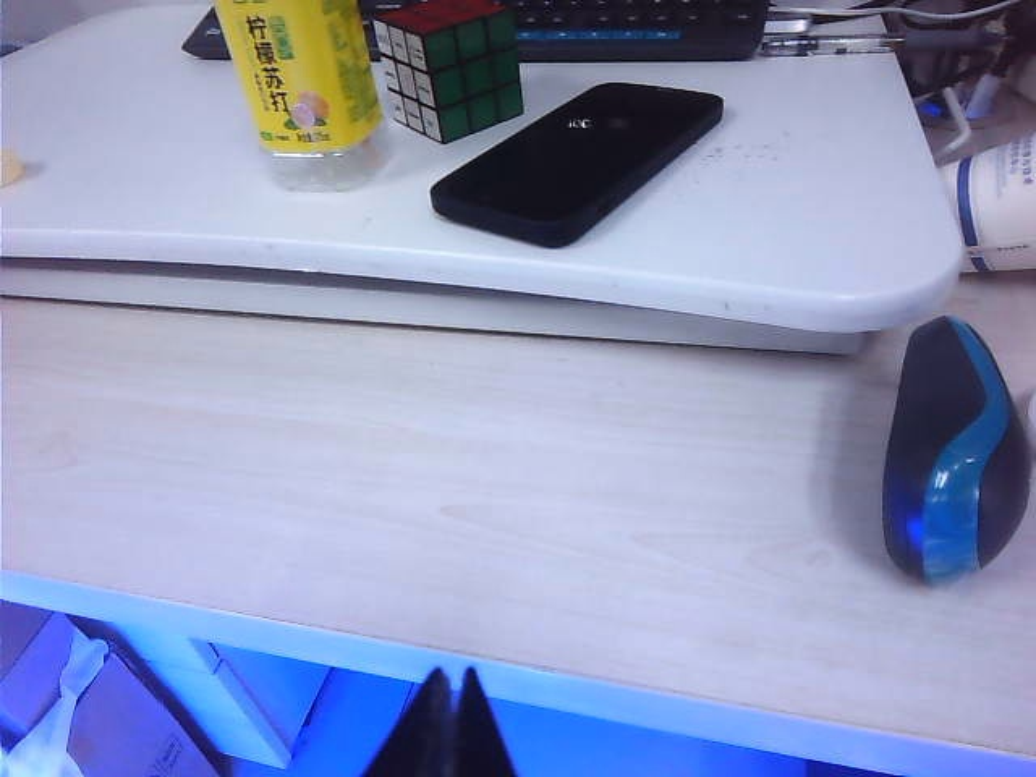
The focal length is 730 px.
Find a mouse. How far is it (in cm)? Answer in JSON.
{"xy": [952, 452], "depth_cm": 22.0}
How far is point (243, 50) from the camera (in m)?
0.343
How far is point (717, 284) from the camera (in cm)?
29.0
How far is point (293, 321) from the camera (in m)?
0.400
